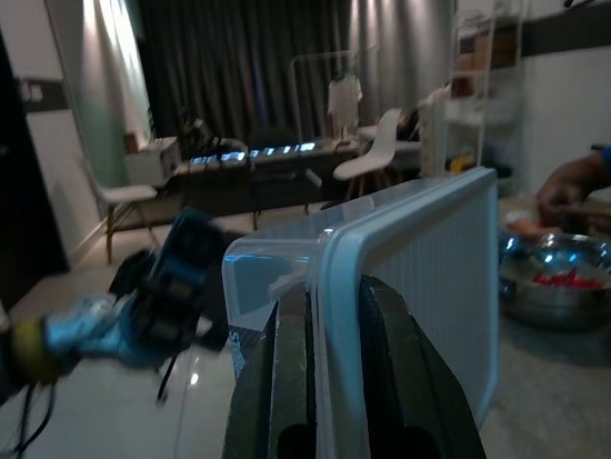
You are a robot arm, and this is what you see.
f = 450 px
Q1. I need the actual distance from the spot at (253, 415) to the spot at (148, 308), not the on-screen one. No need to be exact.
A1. 12 in

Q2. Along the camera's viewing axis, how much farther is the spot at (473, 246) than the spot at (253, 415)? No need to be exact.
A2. 6 in

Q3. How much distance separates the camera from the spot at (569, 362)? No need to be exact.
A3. 20 in

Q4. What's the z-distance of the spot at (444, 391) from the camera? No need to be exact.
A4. 3 in

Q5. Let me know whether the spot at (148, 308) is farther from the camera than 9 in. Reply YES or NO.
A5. YES

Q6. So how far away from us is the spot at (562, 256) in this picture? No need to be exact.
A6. 26 in

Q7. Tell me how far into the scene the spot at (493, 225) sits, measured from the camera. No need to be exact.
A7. 10 in

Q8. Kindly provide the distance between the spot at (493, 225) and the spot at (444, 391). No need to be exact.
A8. 8 in

